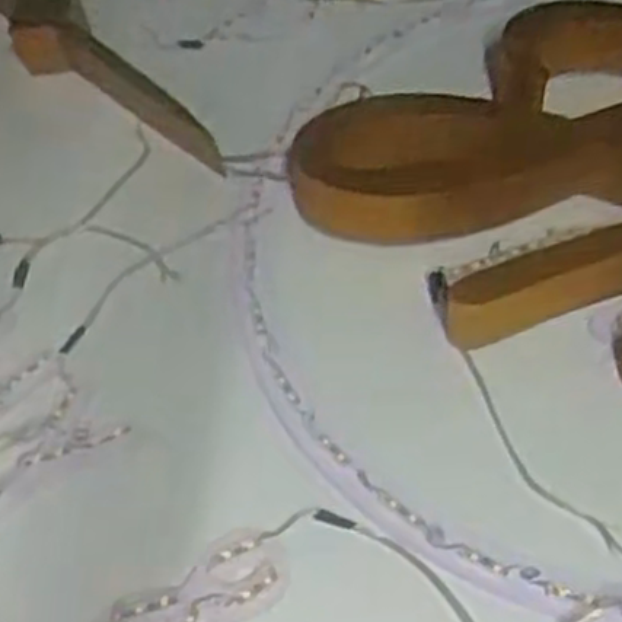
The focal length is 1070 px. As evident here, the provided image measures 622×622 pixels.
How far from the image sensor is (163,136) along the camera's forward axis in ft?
2.378

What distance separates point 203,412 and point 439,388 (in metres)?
0.133

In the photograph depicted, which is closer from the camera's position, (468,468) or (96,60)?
(468,468)

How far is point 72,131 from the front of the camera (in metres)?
0.729

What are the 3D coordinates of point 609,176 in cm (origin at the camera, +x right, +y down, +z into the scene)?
(18.4, -8.2, 65.3)

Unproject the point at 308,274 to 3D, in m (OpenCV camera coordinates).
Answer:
(-0.002, -0.022, 0.646)

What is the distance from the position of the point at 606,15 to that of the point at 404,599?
0.421m

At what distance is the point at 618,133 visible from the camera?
2.134 ft

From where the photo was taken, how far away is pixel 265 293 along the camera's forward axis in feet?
2.089

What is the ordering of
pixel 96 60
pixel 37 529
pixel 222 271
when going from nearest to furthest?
pixel 37 529
pixel 222 271
pixel 96 60

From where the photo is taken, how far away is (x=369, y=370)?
609mm

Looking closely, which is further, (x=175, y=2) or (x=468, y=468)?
(x=175, y=2)

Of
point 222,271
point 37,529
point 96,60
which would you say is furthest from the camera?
point 96,60

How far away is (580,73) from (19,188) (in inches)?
14.98

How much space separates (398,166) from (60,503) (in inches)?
10.64

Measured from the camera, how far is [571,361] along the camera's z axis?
1.952 feet

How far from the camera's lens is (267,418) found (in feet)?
1.914

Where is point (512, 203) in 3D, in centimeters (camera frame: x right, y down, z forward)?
(12.3, -6.6, 65.1)

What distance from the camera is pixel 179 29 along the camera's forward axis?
2.630 feet

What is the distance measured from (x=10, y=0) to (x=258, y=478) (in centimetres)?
42.9

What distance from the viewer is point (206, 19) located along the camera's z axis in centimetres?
79.3

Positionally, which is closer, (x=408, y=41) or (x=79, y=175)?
(x=79, y=175)

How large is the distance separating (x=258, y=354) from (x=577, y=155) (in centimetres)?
22.9
